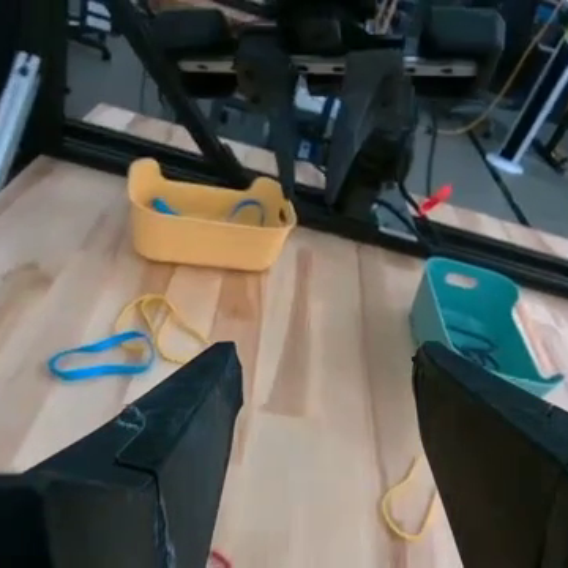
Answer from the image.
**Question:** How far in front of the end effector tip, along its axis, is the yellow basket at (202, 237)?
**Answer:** 0.352 meters

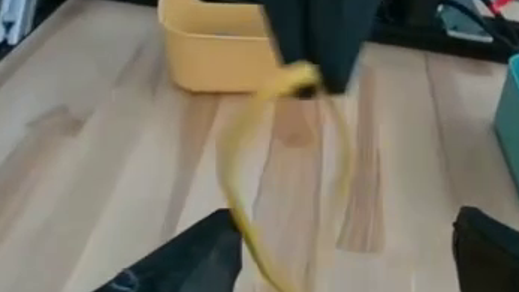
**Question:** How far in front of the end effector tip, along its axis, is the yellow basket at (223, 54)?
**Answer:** 0.286 meters

